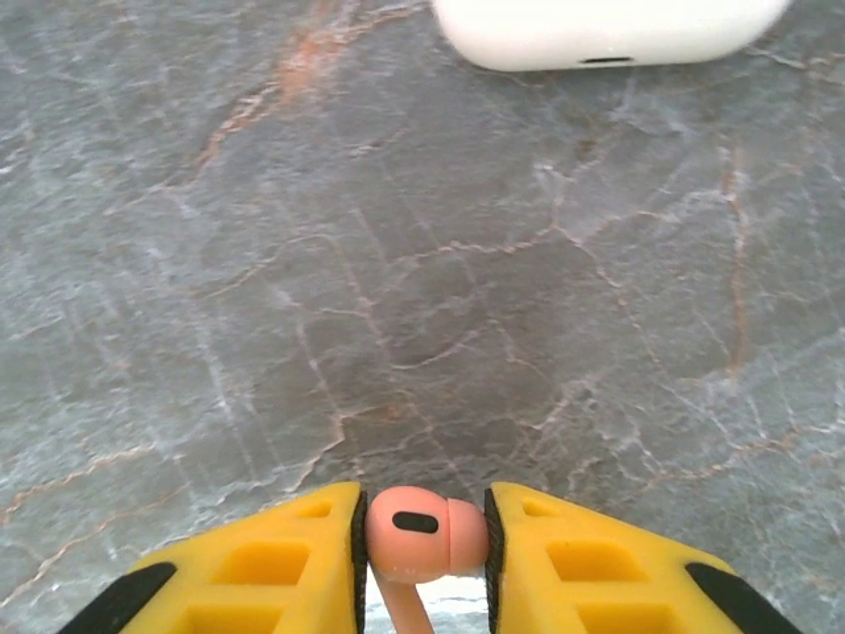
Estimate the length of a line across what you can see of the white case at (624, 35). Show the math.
Real size ≈ 5.2 cm
Opposite edges: (444, 35), (761, 35)
Size in the image = 761 - 444 = 317 px
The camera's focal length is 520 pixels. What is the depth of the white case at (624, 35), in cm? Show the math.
Distance = focal length × real size / size in the image = 520 × 5.2 / 317 = 8.5 cm
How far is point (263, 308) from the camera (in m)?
0.106
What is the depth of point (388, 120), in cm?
10.1
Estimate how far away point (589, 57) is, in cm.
8.7
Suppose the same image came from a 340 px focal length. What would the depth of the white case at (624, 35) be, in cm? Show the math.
Distance = focal length × real size / size in the image = 340 × 5.2 / 317 = 5.6 cm
